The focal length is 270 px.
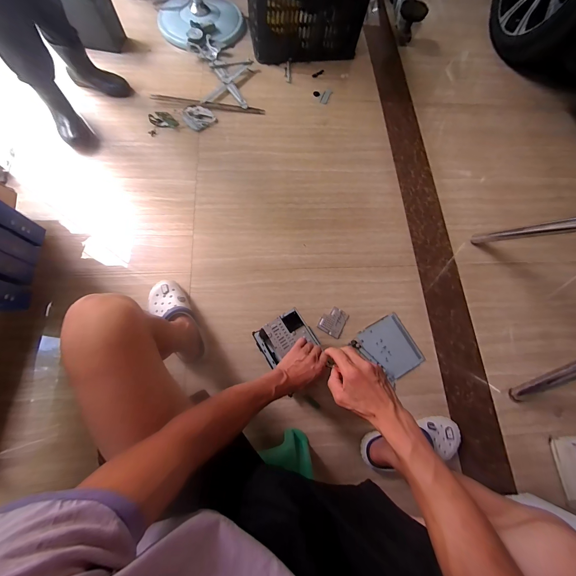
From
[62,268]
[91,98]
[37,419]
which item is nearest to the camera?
[37,419]

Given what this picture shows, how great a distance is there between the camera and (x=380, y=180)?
101.3cm

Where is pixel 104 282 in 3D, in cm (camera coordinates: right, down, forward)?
(-60.1, -1.9, 86.0)

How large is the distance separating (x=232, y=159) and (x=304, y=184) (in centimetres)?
29.4

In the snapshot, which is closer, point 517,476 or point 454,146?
point 517,476

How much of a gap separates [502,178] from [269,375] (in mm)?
1125

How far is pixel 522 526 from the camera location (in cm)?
35.1

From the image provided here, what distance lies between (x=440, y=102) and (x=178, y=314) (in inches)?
64.54

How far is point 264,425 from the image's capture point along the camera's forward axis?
0.772 m

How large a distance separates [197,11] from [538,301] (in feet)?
5.977

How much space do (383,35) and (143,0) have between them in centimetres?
123.7

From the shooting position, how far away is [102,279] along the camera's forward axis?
0.860 meters

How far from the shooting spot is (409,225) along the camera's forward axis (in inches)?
38.44

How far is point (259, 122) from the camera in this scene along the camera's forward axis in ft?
3.546

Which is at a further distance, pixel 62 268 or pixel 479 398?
pixel 62 268

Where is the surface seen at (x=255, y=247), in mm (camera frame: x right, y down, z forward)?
(-119, -148, 952)

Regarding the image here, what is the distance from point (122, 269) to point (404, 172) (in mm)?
1090

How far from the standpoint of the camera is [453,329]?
861 millimetres

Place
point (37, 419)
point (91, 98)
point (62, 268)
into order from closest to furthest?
point (37, 419) → point (62, 268) → point (91, 98)

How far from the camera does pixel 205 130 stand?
1.036 meters

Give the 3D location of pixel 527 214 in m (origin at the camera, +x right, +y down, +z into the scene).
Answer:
(0.792, -0.246, 0.884)

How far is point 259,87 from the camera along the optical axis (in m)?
1.116
